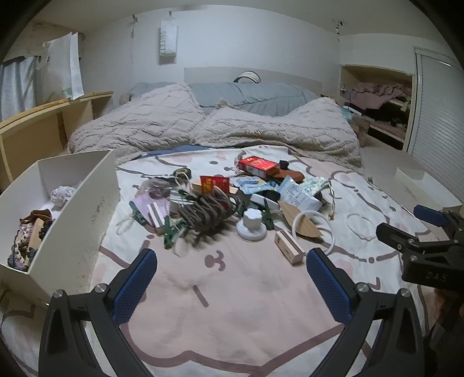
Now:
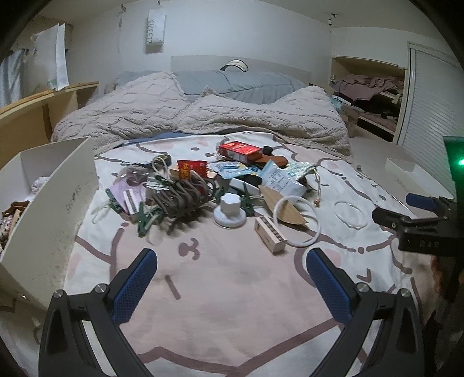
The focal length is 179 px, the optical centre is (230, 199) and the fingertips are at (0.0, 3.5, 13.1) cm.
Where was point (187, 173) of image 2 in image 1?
[210, 188]
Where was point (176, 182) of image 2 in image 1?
[200, 196]
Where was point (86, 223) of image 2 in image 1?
[111, 234]
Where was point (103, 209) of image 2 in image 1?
[127, 221]
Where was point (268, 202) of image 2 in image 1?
[287, 217]
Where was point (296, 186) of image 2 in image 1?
[313, 201]
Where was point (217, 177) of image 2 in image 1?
[239, 193]
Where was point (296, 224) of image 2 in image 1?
[313, 237]
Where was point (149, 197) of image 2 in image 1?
[173, 211]
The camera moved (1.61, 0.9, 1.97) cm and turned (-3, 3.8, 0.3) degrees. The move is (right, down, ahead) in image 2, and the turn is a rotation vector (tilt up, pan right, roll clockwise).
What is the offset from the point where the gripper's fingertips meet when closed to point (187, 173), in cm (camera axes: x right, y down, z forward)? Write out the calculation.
Same point in image 1: (210, 188)
Lens distortion: small
Corrected for the turn = (210, 188) rotated by (3, -3.8, -0.3) degrees = (198, 179)
Disparity in x = 198 - 187 = 11 px
Pixels from centre = 198 - 230 = -32 px
Depth = (focal length · move right - pixels from centre · move ahead) / disparity = (179 · 1.61 - (-32) · 1.97) / 11 = (288.19 - (-63.04)) / 11 = 351.23 / 11 = 31.9 cm
Right of the camera ≈ -7.8 cm
Down from the camera ≈ -4.7 cm
From the fingertips = (right, down, depth) - fingertips = (-7.8, -4.7, 31.9) - (0.0, 3.5, 13.1) = (-7.8, -8.2, 18.8) cm
Between the fingers? no
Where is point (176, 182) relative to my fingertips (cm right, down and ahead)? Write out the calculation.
Same point in image 1: (200, 196)
Lens distortion: too large to triangulate
Estimated depth ≈ 30.6 cm
Right of the camera ≈ -9.5 cm
Down from the camera ≈ -3.0 cm
From the fingertips = (right, down, depth) - fingertips = (-9.5, -3.0, 30.6) - (0.0, 3.5, 13.1) = (-9.5, -6.5, 17.5) cm
Between the fingers? no
